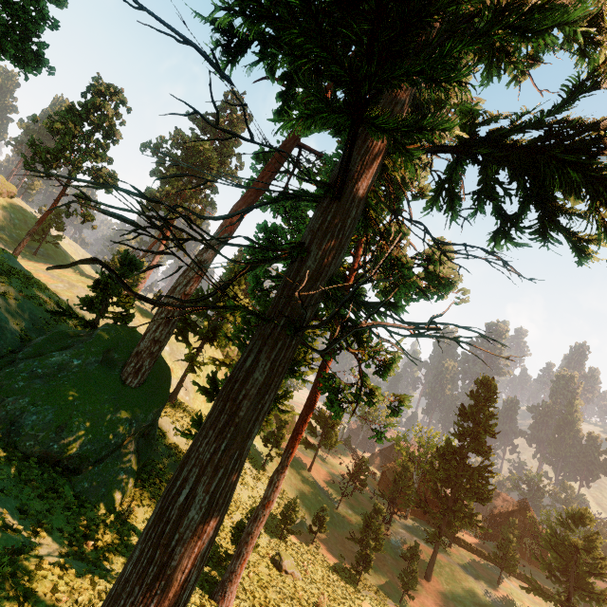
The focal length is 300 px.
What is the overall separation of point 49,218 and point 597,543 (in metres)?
83.1

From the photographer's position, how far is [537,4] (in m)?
5.03

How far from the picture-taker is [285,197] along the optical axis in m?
9.62

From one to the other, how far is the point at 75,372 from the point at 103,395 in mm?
2108

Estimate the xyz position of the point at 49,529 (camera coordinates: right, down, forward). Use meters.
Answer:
(-9.85, 8.79, 11.79)

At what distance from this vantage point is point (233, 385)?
7867 millimetres

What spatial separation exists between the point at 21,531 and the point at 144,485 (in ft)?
27.7

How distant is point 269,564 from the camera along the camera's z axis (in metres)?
20.3

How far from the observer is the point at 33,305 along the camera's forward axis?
22391 millimetres

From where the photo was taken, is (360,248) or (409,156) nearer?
(409,156)

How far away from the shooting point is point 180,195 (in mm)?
51406

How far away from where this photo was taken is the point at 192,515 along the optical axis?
692cm

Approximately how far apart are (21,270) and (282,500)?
3229 centimetres

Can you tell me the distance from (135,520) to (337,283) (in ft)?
55.0

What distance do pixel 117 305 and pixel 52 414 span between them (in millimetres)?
10136

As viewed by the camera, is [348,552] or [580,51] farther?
[348,552]

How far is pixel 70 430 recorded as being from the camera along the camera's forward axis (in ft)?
48.5

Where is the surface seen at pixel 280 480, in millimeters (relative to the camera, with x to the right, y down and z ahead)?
(-1183, 9002, 15445)

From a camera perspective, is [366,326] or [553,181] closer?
[366,326]

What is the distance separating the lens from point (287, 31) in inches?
263

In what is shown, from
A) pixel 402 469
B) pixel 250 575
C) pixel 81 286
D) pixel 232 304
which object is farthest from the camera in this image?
pixel 402 469

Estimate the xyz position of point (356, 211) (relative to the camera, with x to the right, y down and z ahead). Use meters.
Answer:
(1.59, -2.79, 9.16)

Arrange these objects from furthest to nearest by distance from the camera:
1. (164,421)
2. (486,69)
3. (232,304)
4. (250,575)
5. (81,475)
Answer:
(164,421), (250,575), (81,475), (486,69), (232,304)
